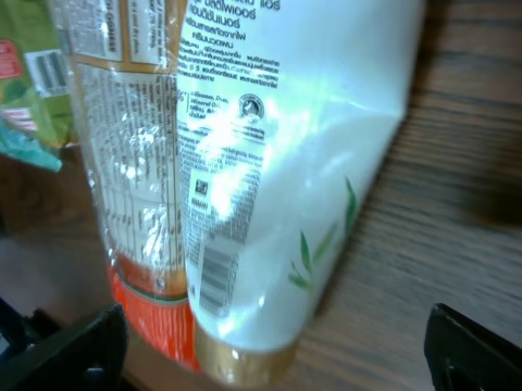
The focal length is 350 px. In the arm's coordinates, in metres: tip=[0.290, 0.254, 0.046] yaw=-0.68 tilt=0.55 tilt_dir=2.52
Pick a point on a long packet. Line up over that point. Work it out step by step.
Long packet: pixel (296, 66)
Where the gripper would land: (313, 275)
Error right in the picture ≈ -0.005 m
Error up in the picture ≈ 0.063 m
Picture right, in the arm's axes = (cos(yaw), sin(yaw)) = (cos(-0.68), sin(-0.68)) = (0.778, -0.629)
Picture up, in the arm's axes = (-sin(yaw), cos(yaw)) = (0.629, 0.778)
Move = error right × picture right + error up × picture up = -0.005 × (0.778, -0.629) + 0.063 × (0.629, 0.778) = (0.036, 0.052) m
Goal = tip + move = (0.290, 0.254) + (0.036, 0.052) = (0.326, 0.306) m
Distance to move = √(0.036² + 0.052²) = 0.063 m
Already lined up (within 0.02 m)? 0.063 ≥ 0.02, so no
